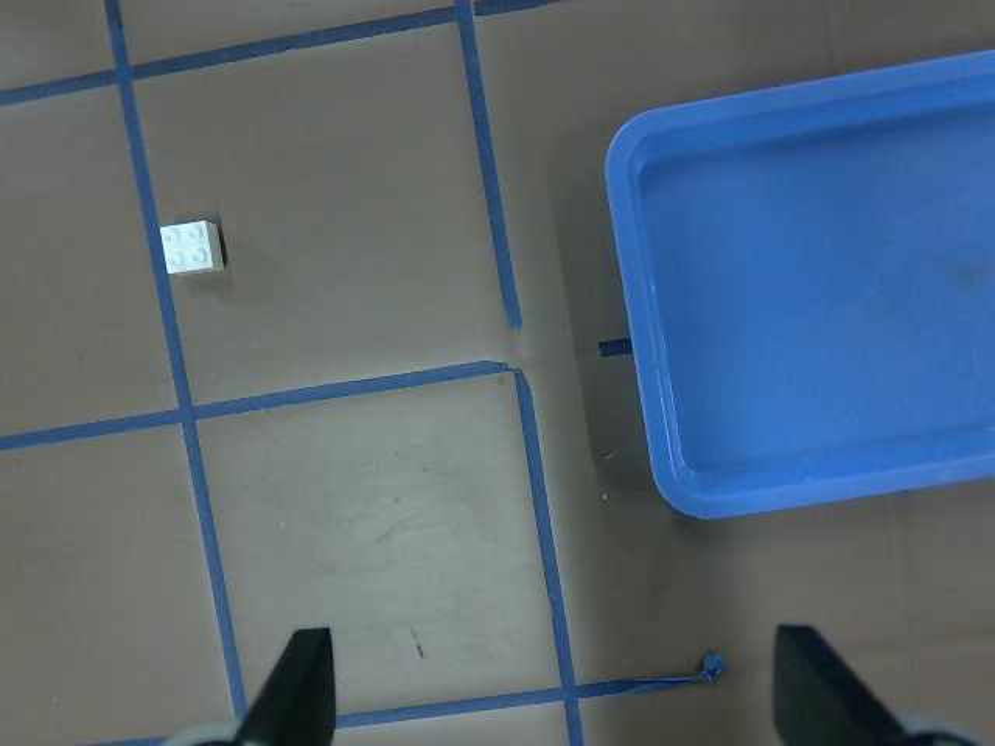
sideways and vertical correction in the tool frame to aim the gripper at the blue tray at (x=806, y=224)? right by 190 mm; up by 122 mm
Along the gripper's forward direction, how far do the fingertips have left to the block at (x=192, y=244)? 346 mm
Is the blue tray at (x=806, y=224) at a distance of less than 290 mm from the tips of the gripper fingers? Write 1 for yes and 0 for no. 0
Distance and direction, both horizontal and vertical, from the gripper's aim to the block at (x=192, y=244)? left by 227 mm; up by 109 mm
